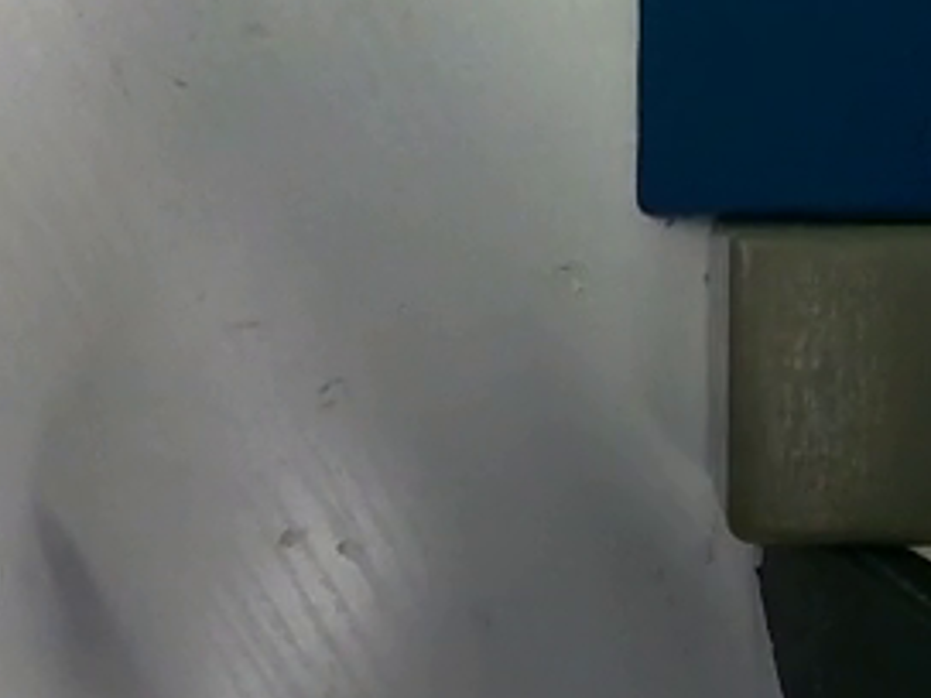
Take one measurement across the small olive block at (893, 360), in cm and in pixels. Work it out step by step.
Physical size ≈ 2.9 cm
Opposite edges: (893, 227), (893, 542)
Apparent size = 542 - 227 = 315 px
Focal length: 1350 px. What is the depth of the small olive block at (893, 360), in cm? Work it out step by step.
Distance = focal length · physical size / apparent size = 1350 · 2.9 / 315 = 12.4 cm
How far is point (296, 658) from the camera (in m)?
0.163
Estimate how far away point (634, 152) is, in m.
0.152
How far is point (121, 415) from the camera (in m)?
0.164
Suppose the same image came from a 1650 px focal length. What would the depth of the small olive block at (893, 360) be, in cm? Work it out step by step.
Distance = focal length · physical size / apparent size = 1650 · 2.9 / 315 = 15.2 cm
